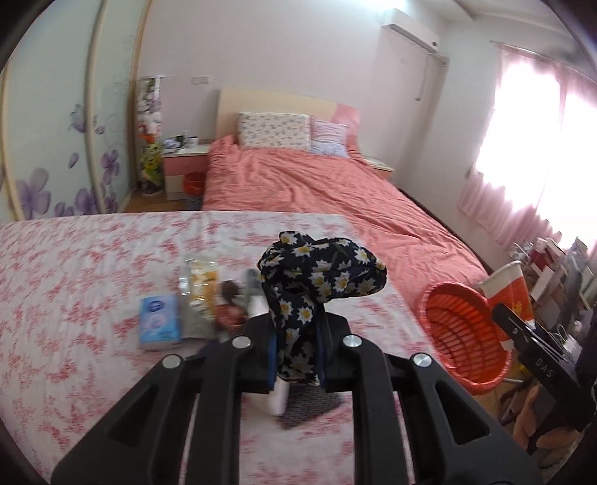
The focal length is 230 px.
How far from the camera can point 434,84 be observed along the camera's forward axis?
83.27 inches

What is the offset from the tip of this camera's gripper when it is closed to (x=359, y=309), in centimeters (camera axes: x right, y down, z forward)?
(9.7, 6.6, 20.8)

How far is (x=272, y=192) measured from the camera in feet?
3.87

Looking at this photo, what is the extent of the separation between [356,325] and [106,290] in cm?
38.9

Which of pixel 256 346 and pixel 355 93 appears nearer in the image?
pixel 256 346

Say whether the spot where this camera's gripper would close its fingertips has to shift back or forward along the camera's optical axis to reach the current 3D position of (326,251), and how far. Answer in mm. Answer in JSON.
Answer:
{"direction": "back", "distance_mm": 21}

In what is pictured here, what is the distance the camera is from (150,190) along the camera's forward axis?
6.052ft

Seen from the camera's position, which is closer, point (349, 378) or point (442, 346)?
point (349, 378)

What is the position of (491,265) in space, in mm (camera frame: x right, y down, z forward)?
(2098, 227, 1805)

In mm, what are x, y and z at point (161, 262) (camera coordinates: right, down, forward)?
(-226, 30, 335)

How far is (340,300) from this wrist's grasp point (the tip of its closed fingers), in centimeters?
23.3

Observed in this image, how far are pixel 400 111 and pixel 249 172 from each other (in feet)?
7.24

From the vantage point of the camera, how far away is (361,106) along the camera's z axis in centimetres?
217.4

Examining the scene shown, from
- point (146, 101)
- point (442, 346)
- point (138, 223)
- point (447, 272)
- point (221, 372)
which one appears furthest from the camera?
point (146, 101)

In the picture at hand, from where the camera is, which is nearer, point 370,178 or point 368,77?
point 370,178

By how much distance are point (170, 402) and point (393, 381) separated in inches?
2.81

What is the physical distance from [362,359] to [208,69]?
2330mm

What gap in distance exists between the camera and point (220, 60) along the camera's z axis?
1502 millimetres

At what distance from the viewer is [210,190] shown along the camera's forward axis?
121.4 cm

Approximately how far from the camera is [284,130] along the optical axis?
6.171 feet

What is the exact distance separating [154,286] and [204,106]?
2073 millimetres

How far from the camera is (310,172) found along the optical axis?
63.54 inches

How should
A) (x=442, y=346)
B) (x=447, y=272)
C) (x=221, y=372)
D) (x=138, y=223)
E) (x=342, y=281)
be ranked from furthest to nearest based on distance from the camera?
(x=447, y=272), (x=442, y=346), (x=138, y=223), (x=342, y=281), (x=221, y=372)

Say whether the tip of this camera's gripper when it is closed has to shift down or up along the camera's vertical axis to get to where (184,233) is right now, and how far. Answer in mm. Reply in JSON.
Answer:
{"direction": "up", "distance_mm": 55}

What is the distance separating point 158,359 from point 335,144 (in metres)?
2.26

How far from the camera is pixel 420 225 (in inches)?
49.30

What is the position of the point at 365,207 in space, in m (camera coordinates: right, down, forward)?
(0.402, -0.214, 1.299)
